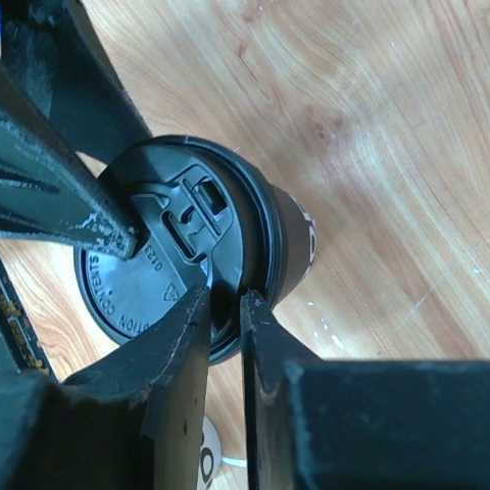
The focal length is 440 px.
Along the approach axis only, how far from the fingertips to the black lid? Report lengths in centimetres. Just the number.

2.1

How far is the black lid displaced sideways from the gripper fingers? Report lengths in centimetres. Just the number. Count right as positive.

-0.7

